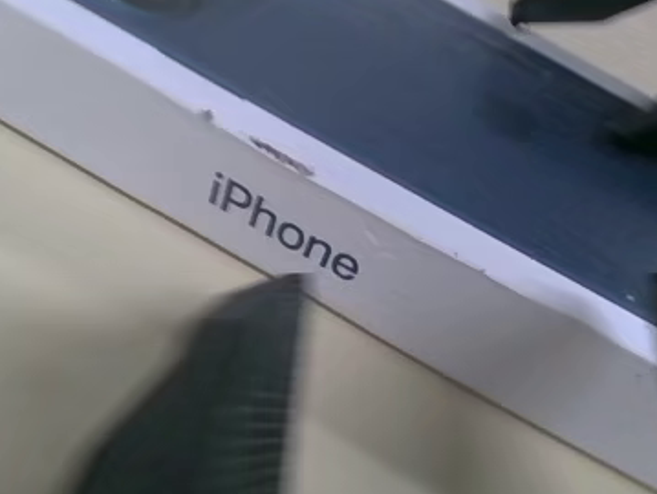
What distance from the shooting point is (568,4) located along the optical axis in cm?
18.2

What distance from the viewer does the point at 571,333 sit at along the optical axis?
0.115m

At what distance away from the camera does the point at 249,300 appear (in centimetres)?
9.3

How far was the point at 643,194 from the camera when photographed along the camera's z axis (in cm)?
14.8

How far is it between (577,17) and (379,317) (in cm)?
10.8

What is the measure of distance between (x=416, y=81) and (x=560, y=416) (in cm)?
7.5

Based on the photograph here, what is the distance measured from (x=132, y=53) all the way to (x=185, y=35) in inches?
0.50

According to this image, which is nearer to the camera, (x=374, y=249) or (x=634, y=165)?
(x=374, y=249)

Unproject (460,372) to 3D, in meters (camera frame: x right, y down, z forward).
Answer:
(0.025, 0.023, 0.133)

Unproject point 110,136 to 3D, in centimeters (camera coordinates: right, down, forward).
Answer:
(-4.0, -2.1, 13.9)

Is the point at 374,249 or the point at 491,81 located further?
the point at 491,81

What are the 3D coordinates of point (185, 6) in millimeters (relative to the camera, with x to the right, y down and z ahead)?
(-28, -47, 145)

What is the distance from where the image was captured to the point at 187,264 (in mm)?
142

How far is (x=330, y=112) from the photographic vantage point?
13.3 cm

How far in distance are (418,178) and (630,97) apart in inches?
3.56

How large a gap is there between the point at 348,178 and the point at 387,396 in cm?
4.1

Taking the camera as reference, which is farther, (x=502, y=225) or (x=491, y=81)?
(x=491, y=81)

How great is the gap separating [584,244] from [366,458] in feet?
0.178

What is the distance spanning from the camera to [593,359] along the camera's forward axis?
0.117 m

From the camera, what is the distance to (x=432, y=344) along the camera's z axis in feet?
0.433

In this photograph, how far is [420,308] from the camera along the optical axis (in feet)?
0.419
